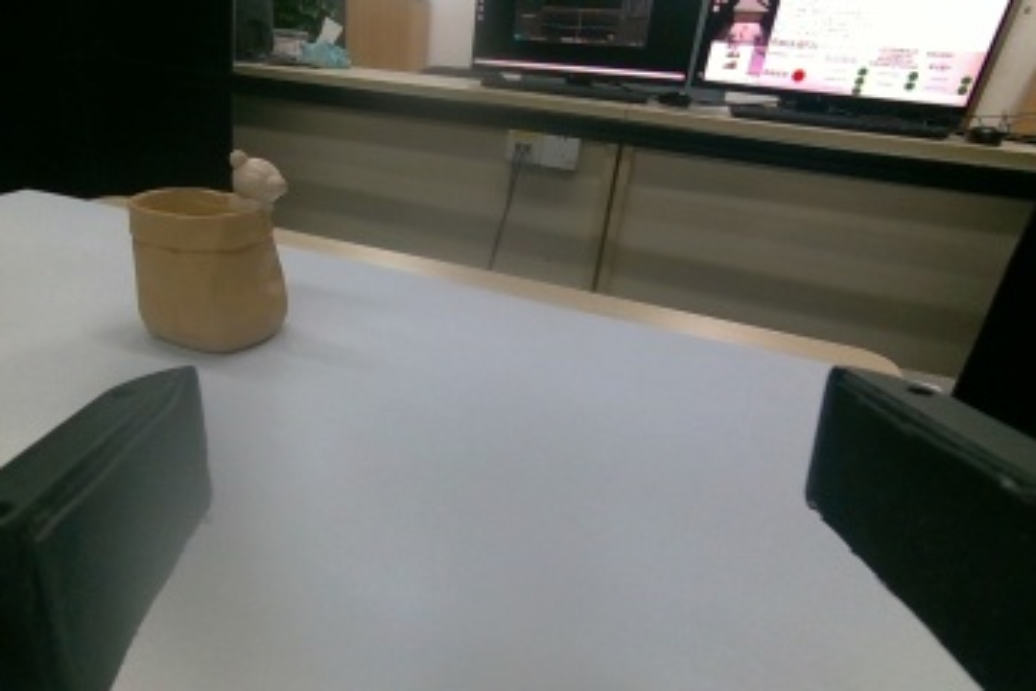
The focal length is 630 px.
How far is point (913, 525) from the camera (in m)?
0.070
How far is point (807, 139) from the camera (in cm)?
120.3
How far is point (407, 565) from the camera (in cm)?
22.1
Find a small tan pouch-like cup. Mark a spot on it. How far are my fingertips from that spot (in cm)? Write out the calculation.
Where the fingertips would meet: at (500, 392), depth ≈ 11.2 cm
Small tan pouch-like cup: at (208, 266), depth ≈ 32.8 cm
Ahead = object depth - fingertip depth = 32.8 - 11.2 = 21.6 cm
Right of the fingertips ≈ -13.6 cm
Down from the fingertips ≈ -5.1 cm
Straight-line distance = √(ahead² + right² + down²) = √(21.6² + (-13.6)² + (-5.1)²) = 26.0 cm
